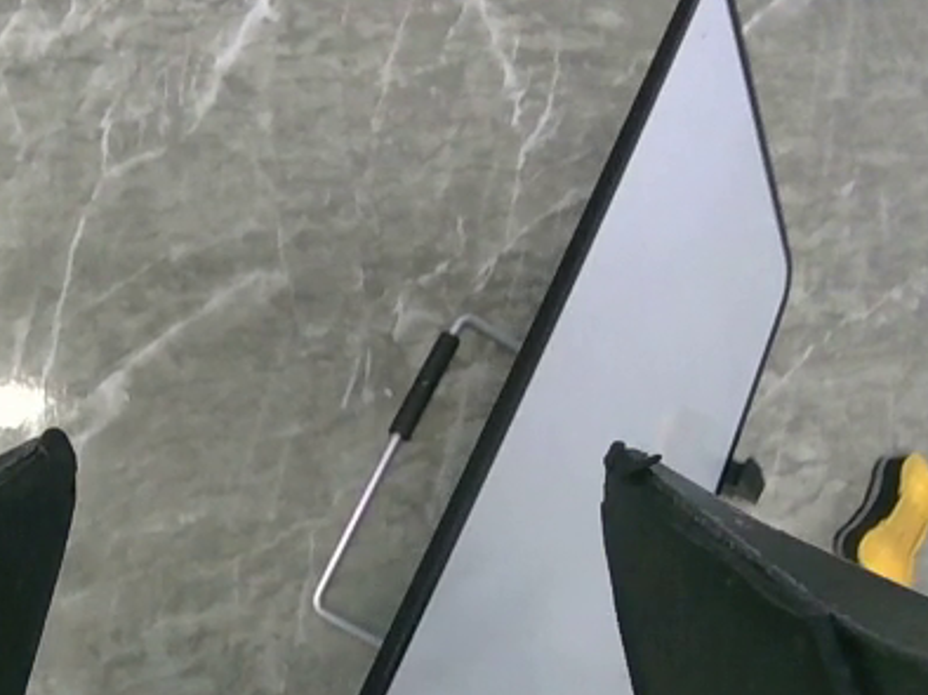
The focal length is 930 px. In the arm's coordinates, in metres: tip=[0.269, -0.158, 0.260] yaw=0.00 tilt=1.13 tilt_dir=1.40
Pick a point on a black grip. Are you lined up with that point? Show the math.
Black grip: at (446, 349)
Where the gripper would land if lowered vertically: (156, 521)
Error right in the image ≈ 0.125 m
Error up in the image ≈ 0.081 m
Image right, in the arm's axes = (cos(yaw), sin(yaw)) = (cos(0.00), sin(0.00)) = (1.000, 0.000)
Image up, in the arm's axes = (-sin(yaw), cos(yaw)) = (0.000, 1.000)
Move = error right · image right + error up · image up = 0.125 · (1.000, 0.000) + 0.081 · (0.000, 1.000) = (0.125, 0.081) m
New position = tip + move = (0.269, -0.158) + (0.125, 0.081) = (0.394, -0.077) m
Distance to move = √(0.125² + 0.081²) = 0.149 m
Lined up (within 0.02 m)? 0.149 ≥ 0.02, so no
